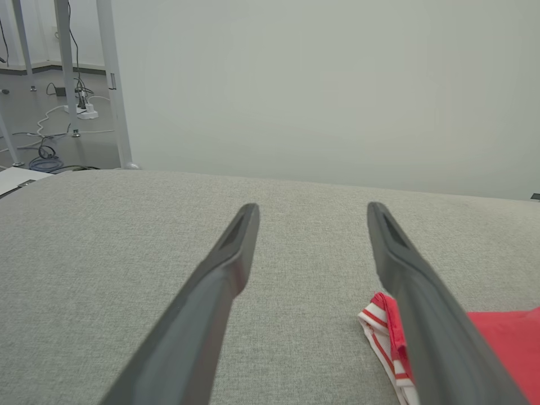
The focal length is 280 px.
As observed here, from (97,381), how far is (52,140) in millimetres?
1597

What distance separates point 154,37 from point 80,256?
0.48 m

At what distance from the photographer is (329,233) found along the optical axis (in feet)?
1.12

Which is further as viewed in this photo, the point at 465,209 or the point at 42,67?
the point at 42,67

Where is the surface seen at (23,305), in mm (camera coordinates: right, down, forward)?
(-202, 85, 241)

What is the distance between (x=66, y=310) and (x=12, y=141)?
131.2 centimetres

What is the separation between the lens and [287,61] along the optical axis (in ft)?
1.89

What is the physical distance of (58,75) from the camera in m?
2.30

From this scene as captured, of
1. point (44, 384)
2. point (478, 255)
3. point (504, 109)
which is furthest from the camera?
point (504, 109)

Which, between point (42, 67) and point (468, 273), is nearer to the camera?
point (468, 273)

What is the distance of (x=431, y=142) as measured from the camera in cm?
65.5

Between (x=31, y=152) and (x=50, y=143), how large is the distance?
4.78 inches

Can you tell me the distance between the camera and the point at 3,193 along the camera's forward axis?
704 mm

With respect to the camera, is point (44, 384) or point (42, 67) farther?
point (42, 67)

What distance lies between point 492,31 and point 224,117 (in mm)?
625

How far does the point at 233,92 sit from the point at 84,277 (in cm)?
48.2

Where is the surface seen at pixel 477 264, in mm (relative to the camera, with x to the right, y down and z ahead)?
(254, 77, 309)

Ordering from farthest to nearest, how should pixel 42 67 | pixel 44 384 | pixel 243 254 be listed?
1. pixel 42 67
2. pixel 44 384
3. pixel 243 254

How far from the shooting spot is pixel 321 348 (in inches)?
8.65

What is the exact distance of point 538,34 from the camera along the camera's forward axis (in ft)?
1.65

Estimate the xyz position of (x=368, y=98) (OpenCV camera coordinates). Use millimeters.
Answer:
(229, -244, 607)

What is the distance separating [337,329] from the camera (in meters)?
0.23

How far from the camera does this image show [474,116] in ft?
2.01
